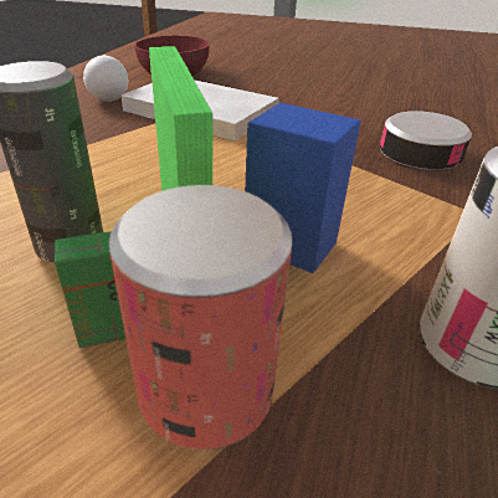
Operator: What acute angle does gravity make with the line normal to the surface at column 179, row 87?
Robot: 0°
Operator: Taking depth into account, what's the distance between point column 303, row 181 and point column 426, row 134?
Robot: 22.6 cm
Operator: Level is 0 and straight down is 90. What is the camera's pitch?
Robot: 37°
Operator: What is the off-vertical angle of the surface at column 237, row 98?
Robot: 90°
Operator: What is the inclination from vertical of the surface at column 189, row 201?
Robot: 90°
